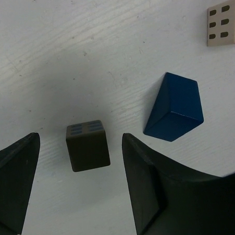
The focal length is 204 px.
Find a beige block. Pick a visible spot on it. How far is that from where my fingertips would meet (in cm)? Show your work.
Where the fingertips would meet: pixel (78, 147), depth ≈ 14.8 cm
Beige block: pixel (231, 21), depth ≈ 13.9 cm
Ahead = object depth − fingertip depth = 13.9 − 14.8 = -0.9 cm
Right of the fingertips ≈ 10.6 cm
Down from the fingertips ≈ -8.8 cm
Distance = √(ahead² + right² + down²) = √((-0.9)² + 10.6² + (-8.8)²) = 13.8 cm
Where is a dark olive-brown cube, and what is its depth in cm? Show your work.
Position in the image: (87, 152)
Edges: (82, 122), (92, 169)
Size in the image = √((92 − 82)² + (169 − 122)²) = 48 px
Real size ≈ 3.8 cm
Depth = focal length × real size / size in the image = 204 × 3.8 / 48 = 16.1 cm
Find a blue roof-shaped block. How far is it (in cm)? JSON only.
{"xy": [175, 108], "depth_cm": 15.0}
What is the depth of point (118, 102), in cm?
17.3
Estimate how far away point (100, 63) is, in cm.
16.4
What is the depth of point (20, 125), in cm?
17.2
